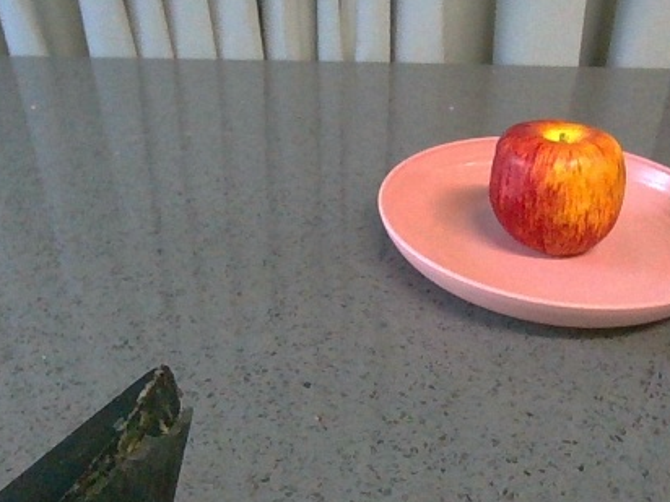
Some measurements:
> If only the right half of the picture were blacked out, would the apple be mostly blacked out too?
Yes
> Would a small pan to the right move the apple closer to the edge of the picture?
No
